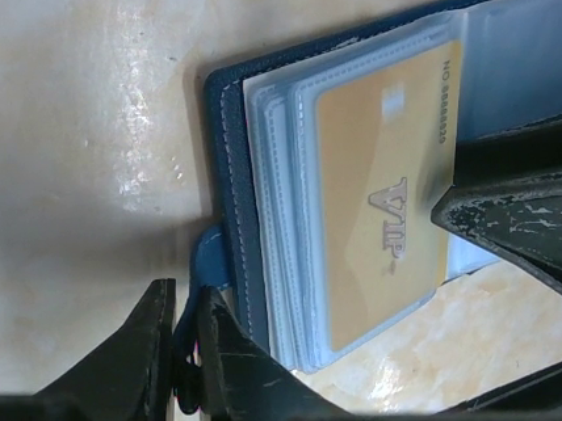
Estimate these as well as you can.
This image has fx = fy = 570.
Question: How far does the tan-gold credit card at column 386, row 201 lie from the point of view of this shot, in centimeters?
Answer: 17.4 cm.

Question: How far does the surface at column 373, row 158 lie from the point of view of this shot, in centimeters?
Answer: 16.4 cm.

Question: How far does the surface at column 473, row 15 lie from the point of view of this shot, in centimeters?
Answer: 17.5 cm.

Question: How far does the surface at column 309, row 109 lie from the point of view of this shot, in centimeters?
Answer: 14.3 cm.

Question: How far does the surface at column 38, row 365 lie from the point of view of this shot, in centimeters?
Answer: 13.8 cm.

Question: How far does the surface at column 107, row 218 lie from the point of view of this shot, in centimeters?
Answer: 13.5 cm.

